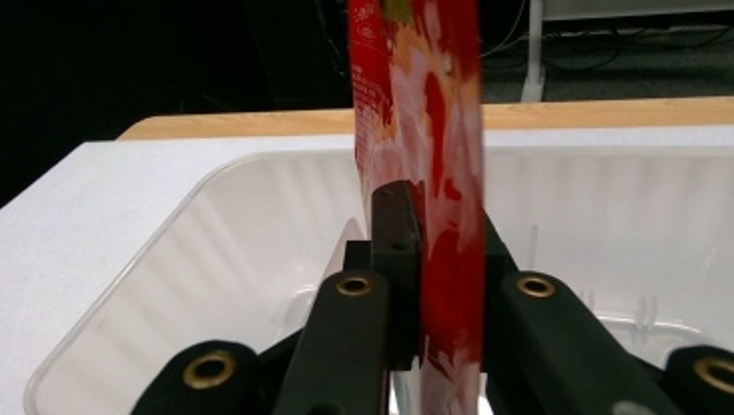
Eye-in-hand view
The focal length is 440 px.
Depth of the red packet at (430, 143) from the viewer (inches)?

2.7 inches.

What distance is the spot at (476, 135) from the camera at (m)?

0.054 meters.

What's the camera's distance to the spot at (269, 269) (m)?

0.234 meters.

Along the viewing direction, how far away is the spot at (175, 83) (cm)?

139.5 centimeters.

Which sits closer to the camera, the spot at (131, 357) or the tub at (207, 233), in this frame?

The spot at (131, 357).

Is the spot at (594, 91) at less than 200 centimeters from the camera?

Yes.

